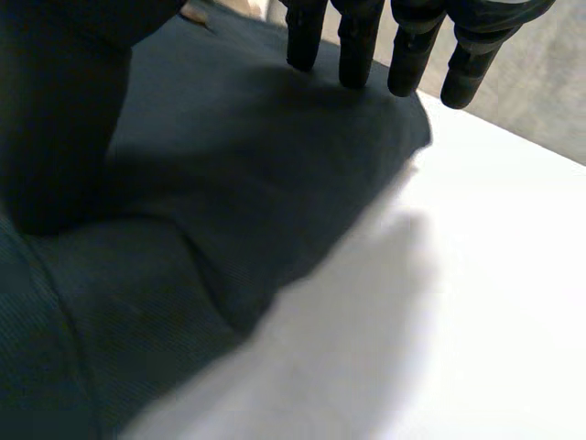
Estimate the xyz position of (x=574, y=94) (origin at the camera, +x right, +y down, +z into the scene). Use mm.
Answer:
(373, -160, 468)

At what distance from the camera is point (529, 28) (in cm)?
48.9

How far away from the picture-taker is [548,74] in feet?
1.59

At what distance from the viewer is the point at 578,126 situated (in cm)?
47.2

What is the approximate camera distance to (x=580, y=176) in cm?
41.1

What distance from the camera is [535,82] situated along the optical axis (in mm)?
496

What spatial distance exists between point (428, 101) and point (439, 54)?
0.10 m

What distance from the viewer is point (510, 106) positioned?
52.4 centimetres

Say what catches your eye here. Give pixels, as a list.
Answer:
- cloth (229, 183)

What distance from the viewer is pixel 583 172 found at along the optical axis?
431 millimetres

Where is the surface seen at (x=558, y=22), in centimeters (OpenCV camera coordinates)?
(34.9, -25.3, 46.6)

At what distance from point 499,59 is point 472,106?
0.238 ft

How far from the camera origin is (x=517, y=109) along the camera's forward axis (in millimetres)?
518
